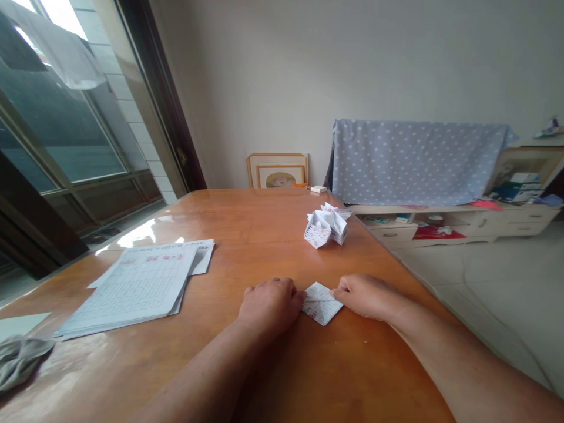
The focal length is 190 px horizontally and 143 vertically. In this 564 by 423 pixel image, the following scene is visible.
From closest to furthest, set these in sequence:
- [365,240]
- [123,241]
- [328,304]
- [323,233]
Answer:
[328,304], [323,233], [365,240], [123,241]

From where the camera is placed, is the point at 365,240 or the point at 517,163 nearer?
the point at 365,240

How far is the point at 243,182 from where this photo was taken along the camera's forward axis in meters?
1.633

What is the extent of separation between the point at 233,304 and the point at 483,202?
2.169m

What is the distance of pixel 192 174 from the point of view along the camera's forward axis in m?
1.406

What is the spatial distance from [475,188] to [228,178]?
2134mm

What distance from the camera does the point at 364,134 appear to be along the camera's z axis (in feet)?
4.019

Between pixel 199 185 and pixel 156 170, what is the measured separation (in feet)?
0.919

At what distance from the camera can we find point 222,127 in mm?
1513

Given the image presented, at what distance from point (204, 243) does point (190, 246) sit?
0.114 ft

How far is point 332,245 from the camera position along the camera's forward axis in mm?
531

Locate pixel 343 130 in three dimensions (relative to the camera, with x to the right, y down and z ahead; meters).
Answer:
(0.404, -0.691, 1.196)

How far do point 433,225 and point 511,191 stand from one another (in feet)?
2.711

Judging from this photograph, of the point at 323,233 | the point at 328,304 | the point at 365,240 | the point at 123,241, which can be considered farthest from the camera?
the point at 123,241

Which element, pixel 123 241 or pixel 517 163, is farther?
pixel 123 241

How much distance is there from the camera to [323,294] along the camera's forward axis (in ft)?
1.124

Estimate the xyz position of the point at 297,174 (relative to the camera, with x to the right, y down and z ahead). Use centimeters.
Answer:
(14.0, -40.4, 157.2)

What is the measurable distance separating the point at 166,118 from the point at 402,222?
192.8 centimetres

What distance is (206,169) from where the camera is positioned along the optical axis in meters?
1.583

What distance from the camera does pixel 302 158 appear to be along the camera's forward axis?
5.100 ft

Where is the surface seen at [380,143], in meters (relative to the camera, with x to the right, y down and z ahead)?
(0.695, -0.629, 1.264)

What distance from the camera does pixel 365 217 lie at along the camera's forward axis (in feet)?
4.997

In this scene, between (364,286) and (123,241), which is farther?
(123,241)
